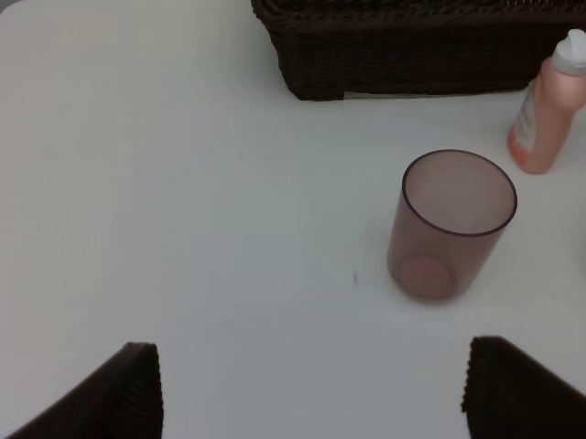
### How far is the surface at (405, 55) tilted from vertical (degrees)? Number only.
9

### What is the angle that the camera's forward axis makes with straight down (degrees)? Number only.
36

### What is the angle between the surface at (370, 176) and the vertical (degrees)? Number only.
90

